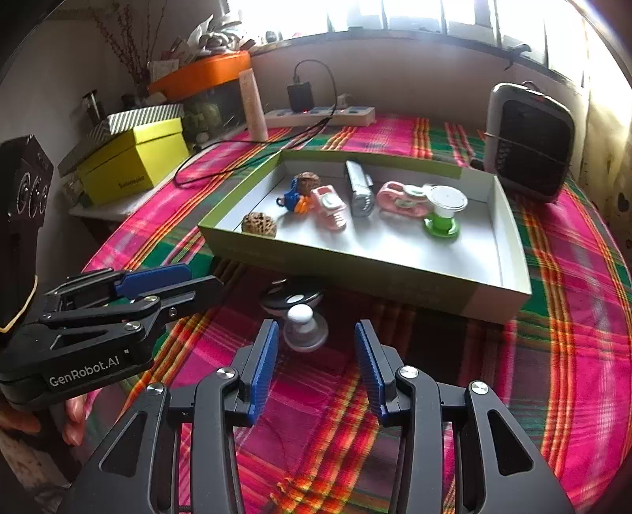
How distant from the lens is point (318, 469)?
91 millimetres

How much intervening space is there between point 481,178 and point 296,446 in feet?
0.871

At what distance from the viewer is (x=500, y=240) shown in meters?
0.160

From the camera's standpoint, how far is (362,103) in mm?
497

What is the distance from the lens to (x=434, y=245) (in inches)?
6.97

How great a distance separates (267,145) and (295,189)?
0.775 feet

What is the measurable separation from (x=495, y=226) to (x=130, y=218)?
0.486m

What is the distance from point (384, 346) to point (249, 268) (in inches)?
5.11

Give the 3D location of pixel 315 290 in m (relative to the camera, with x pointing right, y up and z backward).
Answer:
(0.001, -0.014, -0.139)

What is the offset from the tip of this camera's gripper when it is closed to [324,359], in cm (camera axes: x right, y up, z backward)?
(0.5, -1.9, -0.5)

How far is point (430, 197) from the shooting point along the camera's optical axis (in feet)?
0.553

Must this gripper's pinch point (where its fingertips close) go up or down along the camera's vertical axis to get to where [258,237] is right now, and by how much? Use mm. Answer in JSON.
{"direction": "up", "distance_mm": 55}

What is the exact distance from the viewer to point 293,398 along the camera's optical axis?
0.120m

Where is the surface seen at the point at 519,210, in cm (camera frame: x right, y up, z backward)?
(22.7, 6.0, -19.2)

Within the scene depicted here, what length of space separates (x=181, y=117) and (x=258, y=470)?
62.3cm

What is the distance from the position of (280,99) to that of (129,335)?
0.689 metres

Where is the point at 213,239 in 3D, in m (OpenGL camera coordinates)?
(-0.082, 0.021, -0.186)

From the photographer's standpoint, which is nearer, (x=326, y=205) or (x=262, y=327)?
(x=262, y=327)

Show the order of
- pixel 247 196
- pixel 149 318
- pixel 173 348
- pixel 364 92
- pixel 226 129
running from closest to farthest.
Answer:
pixel 149 318 → pixel 173 348 → pixel 247 196 → pixel 364 92 → pixel 226 129

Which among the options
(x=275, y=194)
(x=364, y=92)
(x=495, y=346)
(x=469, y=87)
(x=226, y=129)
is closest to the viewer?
(x=495, y=346)

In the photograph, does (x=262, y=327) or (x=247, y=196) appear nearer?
(x=262, y=327)

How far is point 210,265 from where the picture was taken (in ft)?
0.660

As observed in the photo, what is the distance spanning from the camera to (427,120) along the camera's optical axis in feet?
1.360

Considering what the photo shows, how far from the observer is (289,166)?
0.912 ft

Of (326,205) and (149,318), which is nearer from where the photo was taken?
(149,318)

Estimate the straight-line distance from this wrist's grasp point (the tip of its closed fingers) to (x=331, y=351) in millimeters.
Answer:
18

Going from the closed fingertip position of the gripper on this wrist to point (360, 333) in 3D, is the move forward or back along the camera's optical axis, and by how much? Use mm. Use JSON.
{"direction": "back", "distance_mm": 23}
